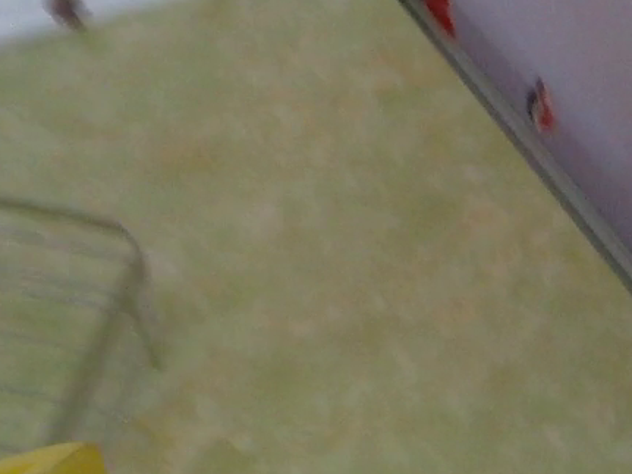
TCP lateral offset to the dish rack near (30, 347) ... Left 8.8 in.
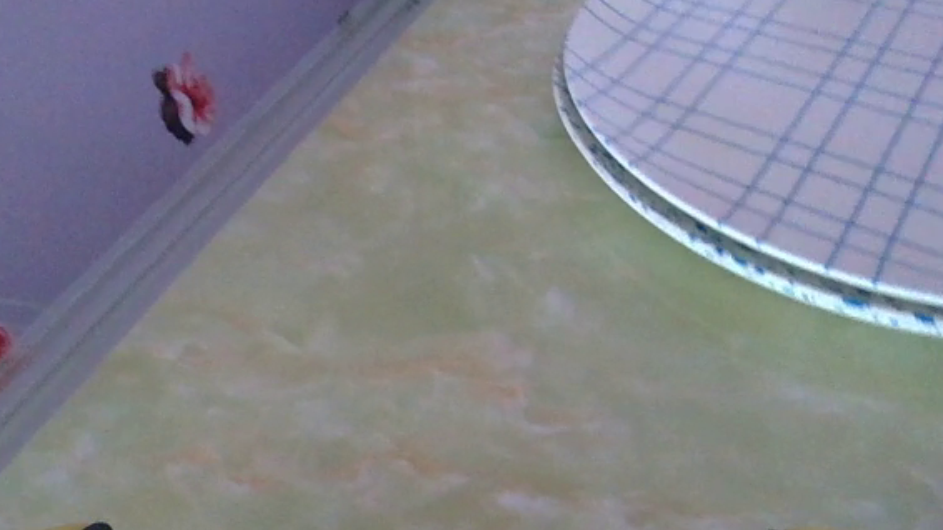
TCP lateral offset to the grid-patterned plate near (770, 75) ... Right 5.2 in.
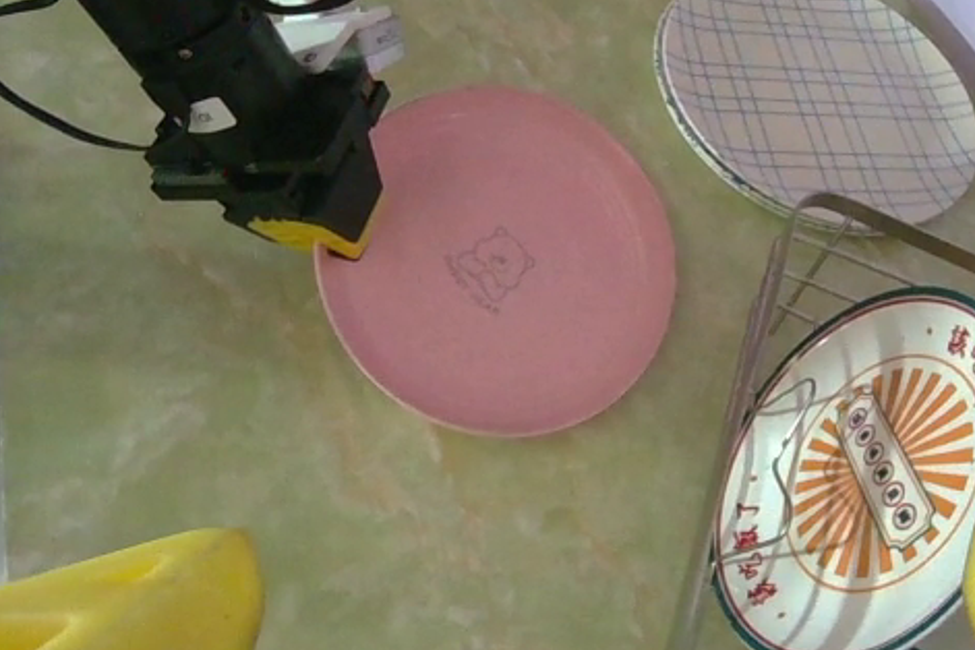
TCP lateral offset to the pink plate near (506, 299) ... Left 2.1 in.
